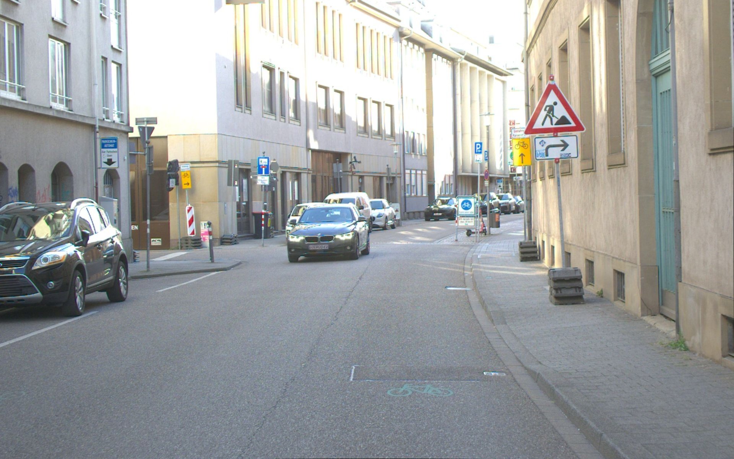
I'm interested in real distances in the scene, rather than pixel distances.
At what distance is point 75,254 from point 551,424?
11.0 m

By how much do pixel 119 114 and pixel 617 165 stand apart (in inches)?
739

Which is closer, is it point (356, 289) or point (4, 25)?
point (356, 289)

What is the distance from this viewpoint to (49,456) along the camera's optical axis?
8.01m

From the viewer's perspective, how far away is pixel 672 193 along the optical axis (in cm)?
1486

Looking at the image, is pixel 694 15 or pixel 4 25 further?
pixel 4 25

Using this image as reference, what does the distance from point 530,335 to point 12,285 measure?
7.55 meters

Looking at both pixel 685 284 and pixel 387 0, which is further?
pixel 387 0

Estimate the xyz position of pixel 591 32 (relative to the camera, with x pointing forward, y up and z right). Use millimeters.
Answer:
(20087, 2933, 3489)

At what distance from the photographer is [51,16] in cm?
2788

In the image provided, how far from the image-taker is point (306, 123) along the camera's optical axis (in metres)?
59.2

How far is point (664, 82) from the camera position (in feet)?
48.9

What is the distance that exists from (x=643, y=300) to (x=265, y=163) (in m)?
31.6

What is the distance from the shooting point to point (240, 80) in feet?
159

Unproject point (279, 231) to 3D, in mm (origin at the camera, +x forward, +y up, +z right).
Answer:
(51717, -271, -3361)

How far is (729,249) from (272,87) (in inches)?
1711

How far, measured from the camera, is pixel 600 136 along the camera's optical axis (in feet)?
66.1

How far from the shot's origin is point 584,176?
70.2 feet

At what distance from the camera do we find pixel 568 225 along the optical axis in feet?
79.7

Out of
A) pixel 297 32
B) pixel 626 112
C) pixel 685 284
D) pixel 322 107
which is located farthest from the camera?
pixel 322 107

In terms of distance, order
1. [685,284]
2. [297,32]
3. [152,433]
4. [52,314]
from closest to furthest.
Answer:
1. [152,433]
2. [685,284]
3. [52,314]
4. [297,32]

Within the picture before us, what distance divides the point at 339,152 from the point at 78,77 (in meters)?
37.7

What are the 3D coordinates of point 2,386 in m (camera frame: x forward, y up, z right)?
(11.33, -1.39, -3.13)
